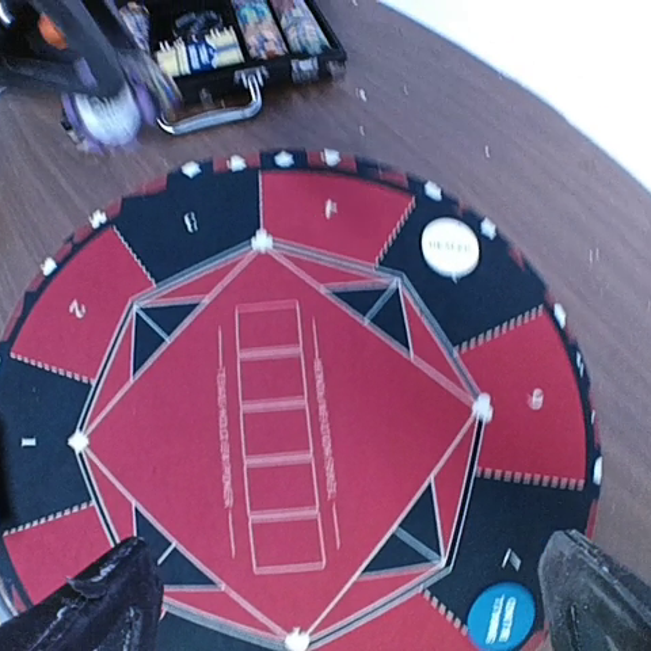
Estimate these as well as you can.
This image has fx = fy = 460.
Prompt: If I slice the image with a vertical cut through the gripper, which piece, right or left, would not contain the round blue disc seen at 502,616?
Response: left

Prompt: Sweeping left in the camera image, does the gripper travel toward or away from the round blue disc seen at 502,616?
Response: away from

Prompt: Would you be wrong to say the black case seen at 209,91 is in neither the centre nor the left of the picture?
Response: yes

Prompt: Rotating the image by a full turn, which half holds the black case seen at 209,91, right or left?
Response: left

